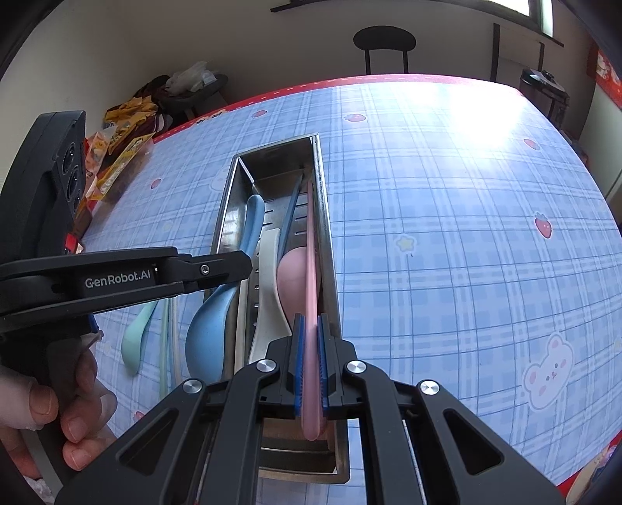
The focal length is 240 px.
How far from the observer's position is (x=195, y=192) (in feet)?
0.970

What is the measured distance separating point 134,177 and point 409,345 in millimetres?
578

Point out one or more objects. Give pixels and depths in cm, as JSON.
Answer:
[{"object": "white spoon", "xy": [268, 280], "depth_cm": 17.9}, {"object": "pink chopstick", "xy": [310, 272], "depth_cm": 15.4}]

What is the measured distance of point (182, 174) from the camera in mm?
333

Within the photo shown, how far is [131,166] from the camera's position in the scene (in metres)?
0.384

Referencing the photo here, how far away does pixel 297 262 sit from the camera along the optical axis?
0.178m

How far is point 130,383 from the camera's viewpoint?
184 mm

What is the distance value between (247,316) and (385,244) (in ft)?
0.418

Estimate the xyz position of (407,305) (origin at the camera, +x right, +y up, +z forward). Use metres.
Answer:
(0.072, -0.035, 0.162)

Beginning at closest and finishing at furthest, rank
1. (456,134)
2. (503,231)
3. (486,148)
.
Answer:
1. (503,231)
2. (486,148)
3. (456,134)

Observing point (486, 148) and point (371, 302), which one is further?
point (486, 148)

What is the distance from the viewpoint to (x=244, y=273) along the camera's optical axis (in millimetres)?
143

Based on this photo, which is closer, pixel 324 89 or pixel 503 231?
pixel 503 231

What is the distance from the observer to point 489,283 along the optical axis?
0.492 ft

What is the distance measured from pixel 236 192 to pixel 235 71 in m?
1.100

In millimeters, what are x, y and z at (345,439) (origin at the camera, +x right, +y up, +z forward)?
(19, -95, 98)

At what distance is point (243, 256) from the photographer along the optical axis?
5.65 inches

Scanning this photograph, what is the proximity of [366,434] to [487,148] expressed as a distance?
12.45 inches
